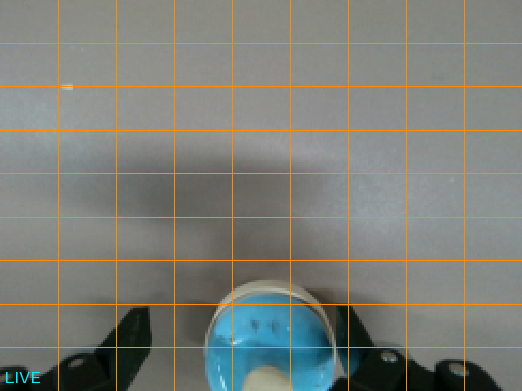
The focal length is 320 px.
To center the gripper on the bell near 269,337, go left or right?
Right

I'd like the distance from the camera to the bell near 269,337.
Approx. 5.0 inches

